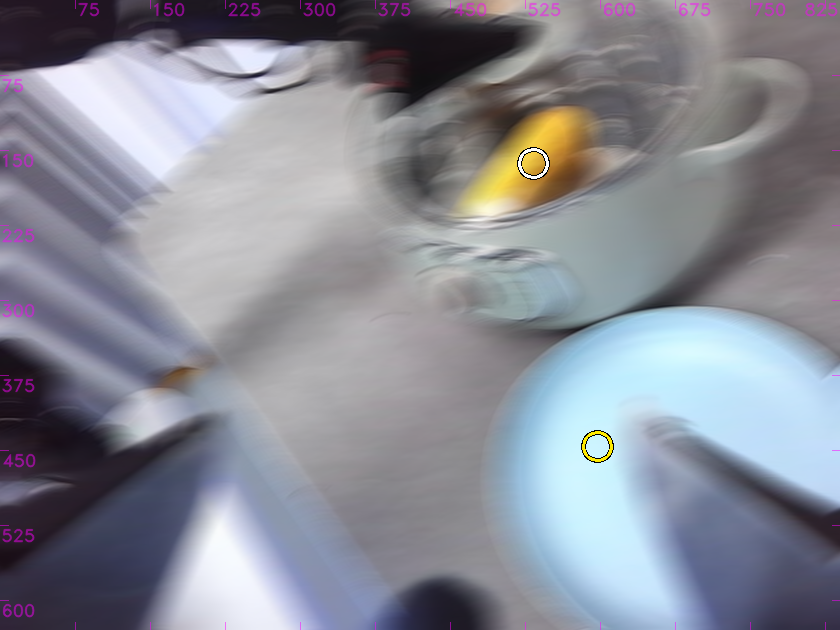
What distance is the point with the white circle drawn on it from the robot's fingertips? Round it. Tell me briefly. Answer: It measures 13 inches.
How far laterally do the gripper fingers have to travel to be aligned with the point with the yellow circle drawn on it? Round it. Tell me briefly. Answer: 4 inches to the right, approximately.
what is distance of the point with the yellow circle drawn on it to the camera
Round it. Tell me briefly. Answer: About 15 inches from the camera.
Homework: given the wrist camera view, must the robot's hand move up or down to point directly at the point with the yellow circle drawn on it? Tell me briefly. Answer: Nudge it down.
